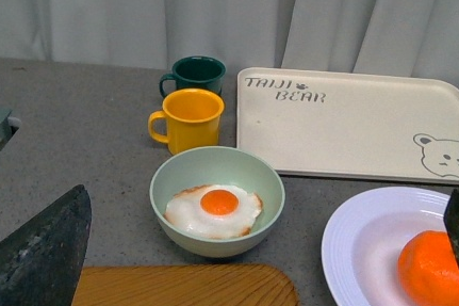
Need to know: does aligning with the orange near (430, 277) require a leftward move of the jaws?
No
Need to know: does aligning with the plate near (369, 229) require a leftward move of the jaws?
No
What's the approach distance from the fingertips to the orange near (430, 277)? Report lengths in inches. Reply in plain English.
Estimated 6.6 in.
How big a vertical shift, in the gripper's frame, aims the gripper at the orange near (430, 277)? Report lengths in inches. Reply in plain English.
Looks like 8.9 in down.
Quick check: fingertips to the plate near (369, 229), along the approach axis, how far? Report lengths in inches. Reply in plain English.
Close to 9.6 in.
